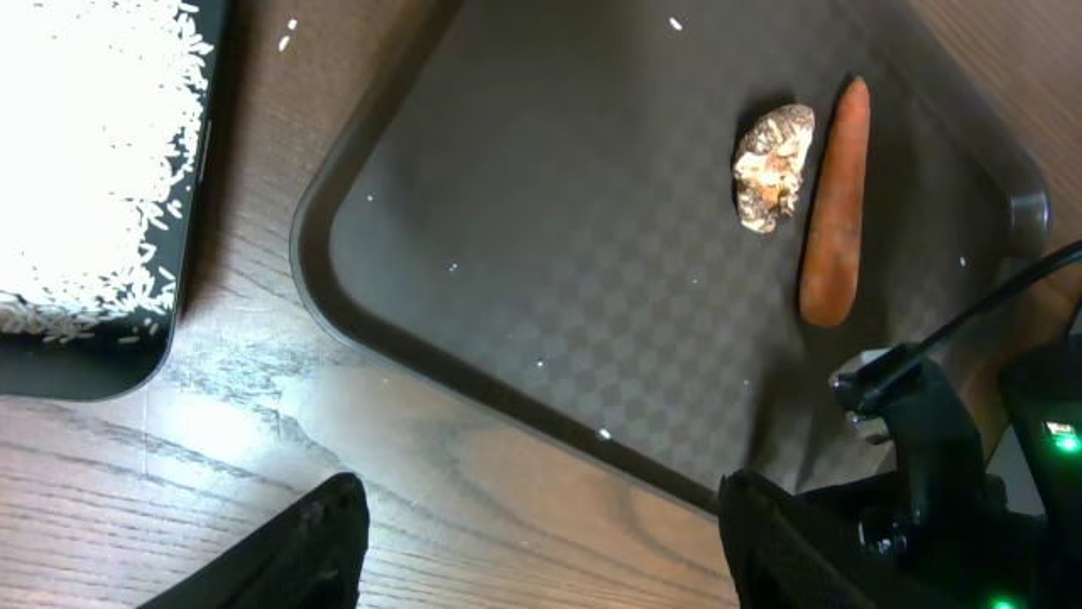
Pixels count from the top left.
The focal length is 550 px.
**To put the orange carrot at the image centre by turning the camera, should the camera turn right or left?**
right

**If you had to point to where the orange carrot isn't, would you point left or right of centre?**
left

